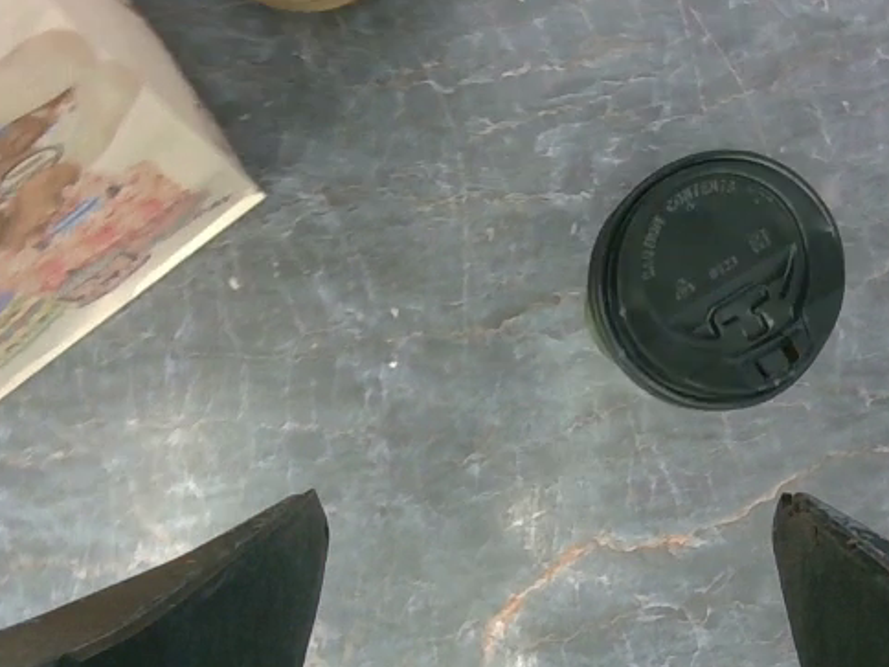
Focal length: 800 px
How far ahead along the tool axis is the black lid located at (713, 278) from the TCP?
Moving straight along its axis, the tool tip reaches the level of the black lid located at (713, 278) after 124mm.
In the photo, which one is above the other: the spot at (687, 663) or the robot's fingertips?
The robot's fingertips appear above the spot at (687, 663) in the photo.
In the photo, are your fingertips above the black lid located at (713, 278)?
No.
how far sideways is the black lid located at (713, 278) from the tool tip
The arm's lateral step to align the jaws with the black lid located at (713, 278) is 54mm to the right.
